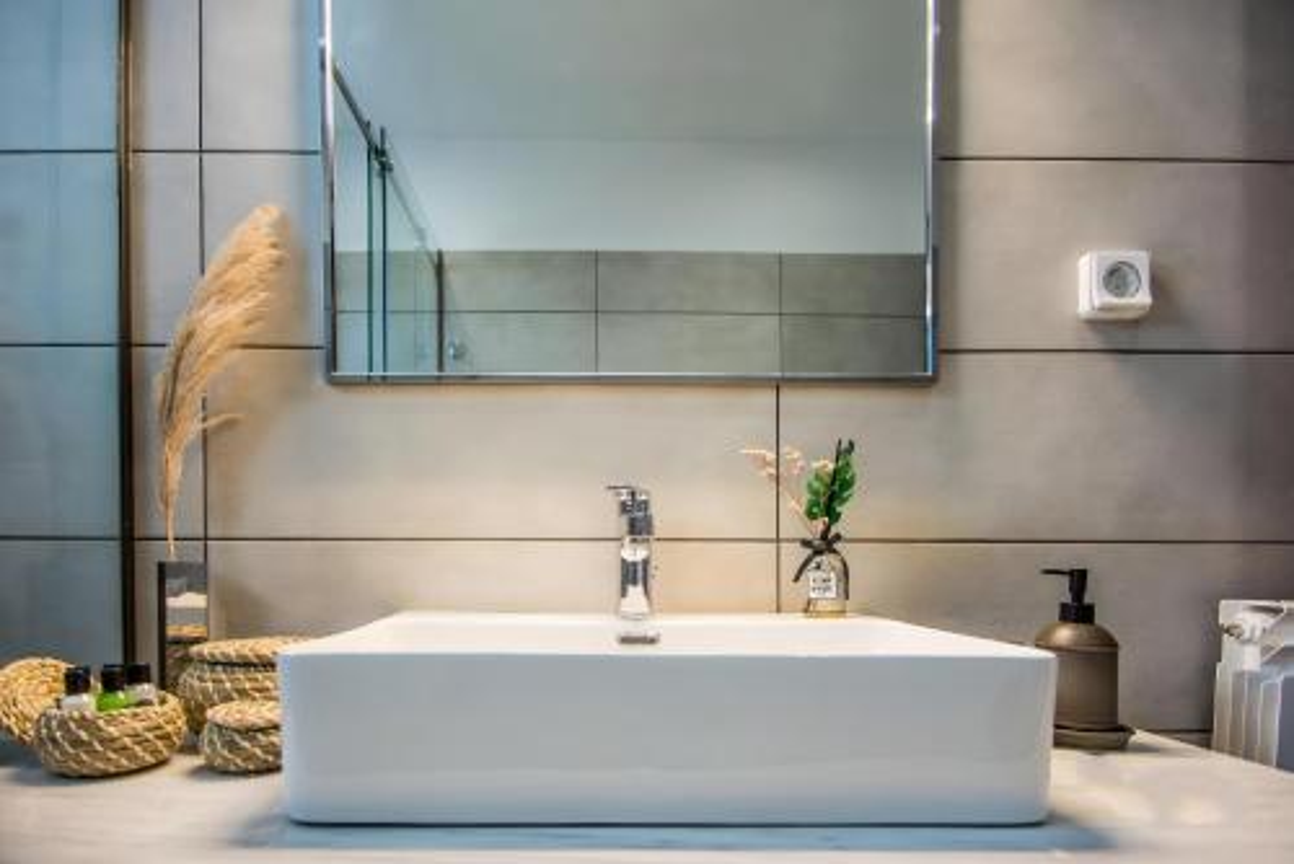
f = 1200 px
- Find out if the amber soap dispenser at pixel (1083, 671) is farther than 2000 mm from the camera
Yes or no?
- no
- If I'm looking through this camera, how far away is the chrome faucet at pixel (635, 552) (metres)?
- The depth is 1.168 m.
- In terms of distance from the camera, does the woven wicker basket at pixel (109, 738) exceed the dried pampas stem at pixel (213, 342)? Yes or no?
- no
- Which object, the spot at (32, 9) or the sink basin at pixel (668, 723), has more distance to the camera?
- That would be the spot at (32, 9).
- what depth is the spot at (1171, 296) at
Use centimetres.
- That's 130.9 cm.
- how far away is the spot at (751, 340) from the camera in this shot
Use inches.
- I'd estimate 50.7 in.
